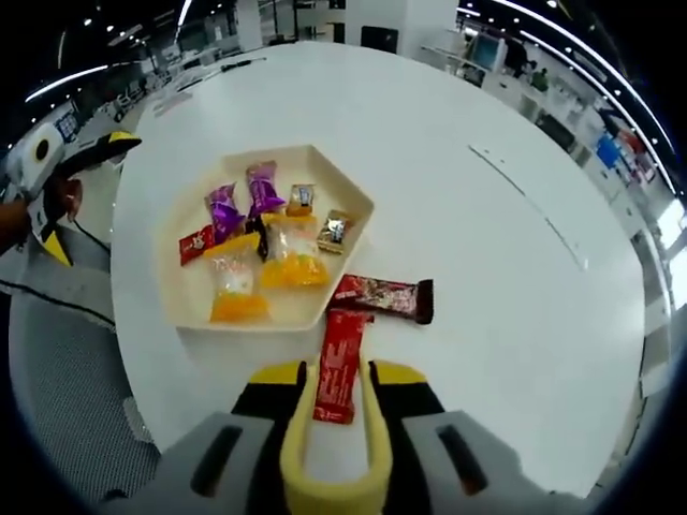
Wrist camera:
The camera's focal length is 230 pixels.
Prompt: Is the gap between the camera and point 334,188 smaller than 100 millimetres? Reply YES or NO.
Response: NO

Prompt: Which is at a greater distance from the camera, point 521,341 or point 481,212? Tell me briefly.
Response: Point 481,212 is deeper.

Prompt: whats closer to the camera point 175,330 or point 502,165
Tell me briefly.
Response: Point 175,330 is in front.

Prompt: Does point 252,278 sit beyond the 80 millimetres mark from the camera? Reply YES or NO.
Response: YES

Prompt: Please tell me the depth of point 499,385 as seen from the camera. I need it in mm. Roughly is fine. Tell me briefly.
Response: It's 142 millimetres away.

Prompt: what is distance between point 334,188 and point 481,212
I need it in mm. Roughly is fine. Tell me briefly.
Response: ~180 millimetres

